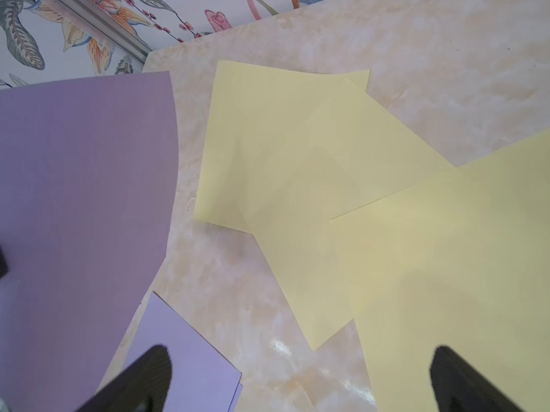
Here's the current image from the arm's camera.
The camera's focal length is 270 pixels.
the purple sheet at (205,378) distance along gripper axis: 13.5 cm
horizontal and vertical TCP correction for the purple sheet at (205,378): Left 11.1 cm and down 20.9 cm
